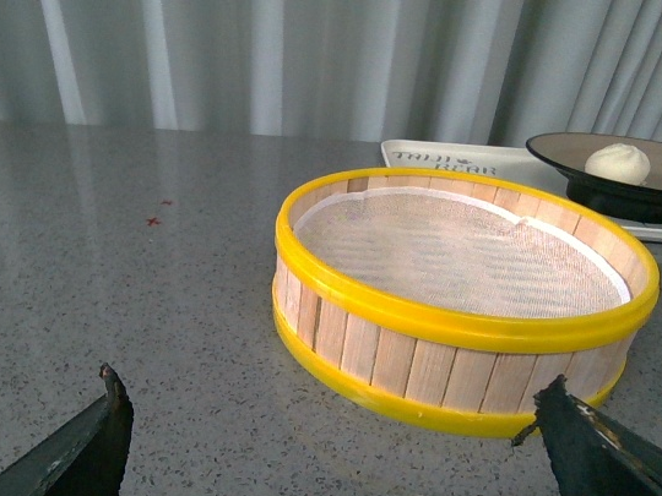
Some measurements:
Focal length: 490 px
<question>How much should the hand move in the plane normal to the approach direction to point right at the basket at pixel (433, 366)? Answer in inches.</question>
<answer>Right: 2 inches, down: 3 inches</answer>
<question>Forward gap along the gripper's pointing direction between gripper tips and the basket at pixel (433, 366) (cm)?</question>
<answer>10 centimeters</answer>
